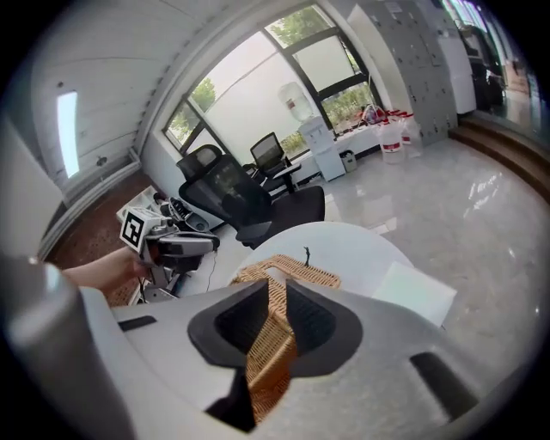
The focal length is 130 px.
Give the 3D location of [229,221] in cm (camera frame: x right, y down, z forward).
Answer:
(-30.7, 3.0, 80.5)

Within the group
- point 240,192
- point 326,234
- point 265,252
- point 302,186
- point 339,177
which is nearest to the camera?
point 326,234

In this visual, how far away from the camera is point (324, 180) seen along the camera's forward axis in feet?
6.025

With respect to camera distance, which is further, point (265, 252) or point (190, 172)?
point (190, 172)

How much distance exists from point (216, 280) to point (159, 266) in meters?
1.818

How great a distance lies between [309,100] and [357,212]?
5.687 feet

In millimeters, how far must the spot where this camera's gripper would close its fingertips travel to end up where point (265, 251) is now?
323

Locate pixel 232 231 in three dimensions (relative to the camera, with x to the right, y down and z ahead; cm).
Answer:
(-90.5, 30.6, 256.3)

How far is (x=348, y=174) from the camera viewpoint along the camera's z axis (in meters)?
1.594

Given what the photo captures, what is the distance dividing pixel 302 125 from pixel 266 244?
1.512 m

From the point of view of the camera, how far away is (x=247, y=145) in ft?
7.082

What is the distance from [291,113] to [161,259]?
5.927 feet

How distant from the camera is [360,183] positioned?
1.353 m

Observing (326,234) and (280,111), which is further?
(280,111)

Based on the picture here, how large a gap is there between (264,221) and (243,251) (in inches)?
39.76

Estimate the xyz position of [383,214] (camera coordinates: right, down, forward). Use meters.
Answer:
(0.922, -0.019, 0.933)

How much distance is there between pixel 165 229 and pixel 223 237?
2.612 metres

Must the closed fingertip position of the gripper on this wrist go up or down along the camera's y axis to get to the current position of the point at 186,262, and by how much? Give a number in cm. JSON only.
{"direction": "down", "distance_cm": 4.3}

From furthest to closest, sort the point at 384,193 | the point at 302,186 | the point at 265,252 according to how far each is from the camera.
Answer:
the point at 302,186 > the point at 384,193 > the point at 265,252

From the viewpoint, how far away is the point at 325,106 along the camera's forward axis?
1563mm

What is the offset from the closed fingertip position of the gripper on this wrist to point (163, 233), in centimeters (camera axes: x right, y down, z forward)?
(-21.8, -2.0, 10.3)

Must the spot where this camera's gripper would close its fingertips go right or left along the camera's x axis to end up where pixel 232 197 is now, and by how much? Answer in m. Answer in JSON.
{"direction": "left", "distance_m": 0.304}

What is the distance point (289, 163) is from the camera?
5.700ft

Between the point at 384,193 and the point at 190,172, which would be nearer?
the point at 190,172

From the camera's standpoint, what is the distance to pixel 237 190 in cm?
92.2

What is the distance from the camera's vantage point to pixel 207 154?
2.714ft

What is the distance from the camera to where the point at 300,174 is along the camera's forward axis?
201.0 centimetres
